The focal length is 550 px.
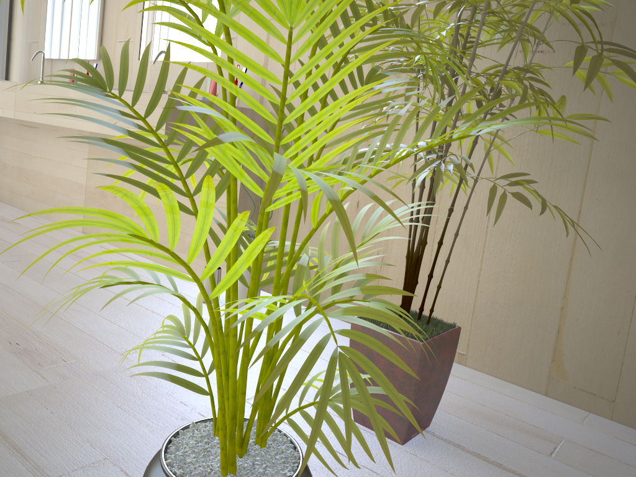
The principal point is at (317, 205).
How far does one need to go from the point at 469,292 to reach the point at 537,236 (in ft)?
0.96

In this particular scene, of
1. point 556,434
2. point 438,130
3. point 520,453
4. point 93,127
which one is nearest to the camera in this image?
point 438,130

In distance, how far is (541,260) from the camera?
1.68m

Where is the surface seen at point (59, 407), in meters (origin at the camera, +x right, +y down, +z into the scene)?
(-0.60, 0.47, 1.27)

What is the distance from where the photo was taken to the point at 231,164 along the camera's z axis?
0.61 meters

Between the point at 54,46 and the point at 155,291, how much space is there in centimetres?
328

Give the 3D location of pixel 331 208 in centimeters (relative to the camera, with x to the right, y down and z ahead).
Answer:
(2, 0, 78)

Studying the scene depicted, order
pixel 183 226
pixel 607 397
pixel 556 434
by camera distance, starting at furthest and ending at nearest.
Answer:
1. pixel 183 226
2. pixel 607 397
3. pixel 556 434

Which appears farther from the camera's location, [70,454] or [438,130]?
[70,454]

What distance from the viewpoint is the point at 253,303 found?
615mm

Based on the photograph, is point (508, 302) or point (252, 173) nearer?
point (508, 302)

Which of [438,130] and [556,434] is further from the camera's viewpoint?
[556,434]

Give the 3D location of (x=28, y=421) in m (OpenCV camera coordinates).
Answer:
(-0.63, 0.47, 1.20)

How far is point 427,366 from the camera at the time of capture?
4.11 feet

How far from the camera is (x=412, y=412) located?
4.13 ft

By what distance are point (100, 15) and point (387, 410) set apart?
280cm

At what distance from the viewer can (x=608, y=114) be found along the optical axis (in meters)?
1.56

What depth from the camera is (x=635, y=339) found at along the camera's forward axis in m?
1.53

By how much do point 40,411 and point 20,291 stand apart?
909 millimetres

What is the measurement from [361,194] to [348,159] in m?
1.24

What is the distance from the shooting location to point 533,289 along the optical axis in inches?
66.9

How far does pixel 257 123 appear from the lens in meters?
2.31

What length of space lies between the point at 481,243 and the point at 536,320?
29 centimetres
